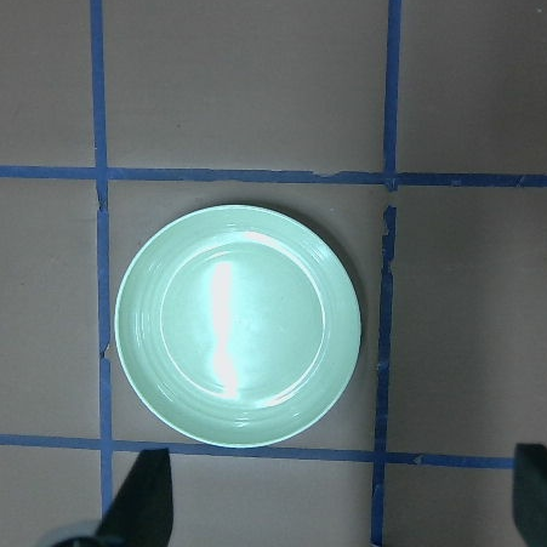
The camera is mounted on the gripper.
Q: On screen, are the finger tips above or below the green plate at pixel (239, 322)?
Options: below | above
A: below
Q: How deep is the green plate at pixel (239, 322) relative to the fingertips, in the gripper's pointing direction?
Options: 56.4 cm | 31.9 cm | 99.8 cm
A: 31.9 cm
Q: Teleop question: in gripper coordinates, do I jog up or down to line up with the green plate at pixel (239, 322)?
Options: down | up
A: down
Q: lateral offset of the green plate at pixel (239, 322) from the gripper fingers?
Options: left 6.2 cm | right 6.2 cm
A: left 6.2 cm
